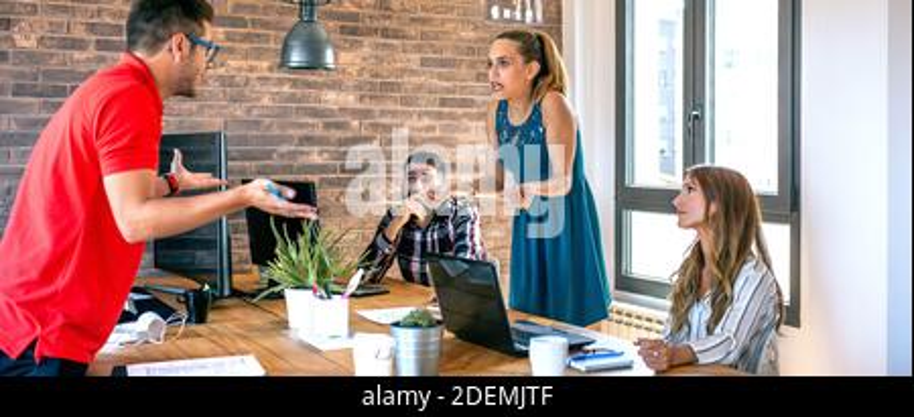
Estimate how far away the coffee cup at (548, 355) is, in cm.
207.6
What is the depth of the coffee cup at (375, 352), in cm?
204.9
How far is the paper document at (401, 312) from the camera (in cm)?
313.9
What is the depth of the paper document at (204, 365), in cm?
233.0
